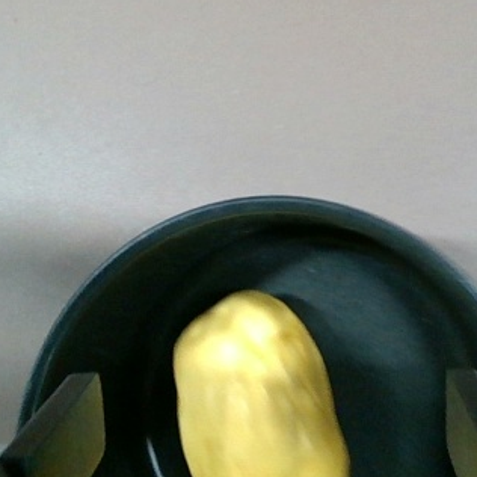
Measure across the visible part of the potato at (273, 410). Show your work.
Actual size ≈ 5.9 cm
Edge pixels: (180, 434), (332, 396)
Size in pixels = √((332 - 180)² + (434 - 396)²) = 157 px
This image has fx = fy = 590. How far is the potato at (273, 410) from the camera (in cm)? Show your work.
Distance from the camera = focal length × actual size / size in pixels = 590 × 5.9 / 157 = 22.2 cm
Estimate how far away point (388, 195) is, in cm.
27.1
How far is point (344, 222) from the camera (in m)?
0.188
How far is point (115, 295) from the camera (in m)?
0.212
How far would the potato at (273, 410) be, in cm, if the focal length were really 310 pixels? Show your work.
Distance from the camera = focal length × actual size / size in pixels = 310 × 5.9 / 157 = 11.6 cm
